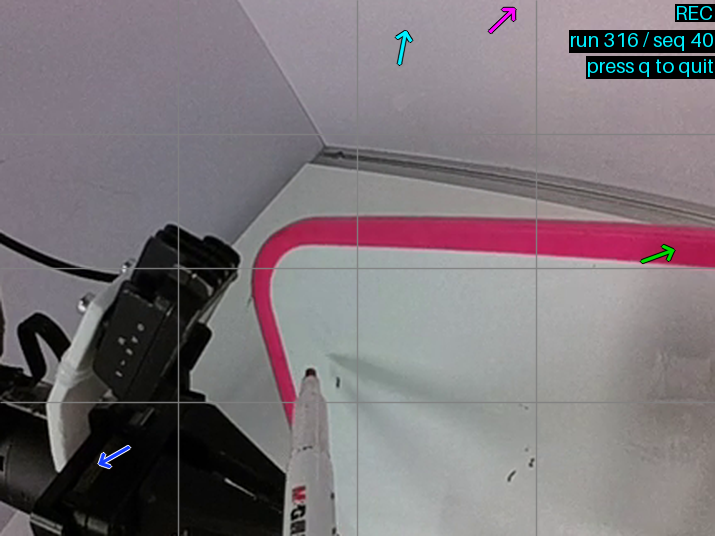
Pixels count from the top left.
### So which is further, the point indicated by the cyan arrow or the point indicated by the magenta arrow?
point indicated by the cyan arrow

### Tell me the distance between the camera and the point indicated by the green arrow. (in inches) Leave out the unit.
3.4

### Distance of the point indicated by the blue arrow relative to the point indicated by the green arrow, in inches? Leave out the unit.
7.0

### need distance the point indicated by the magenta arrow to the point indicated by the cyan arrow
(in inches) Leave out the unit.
4.8

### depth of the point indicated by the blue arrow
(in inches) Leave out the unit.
6.7

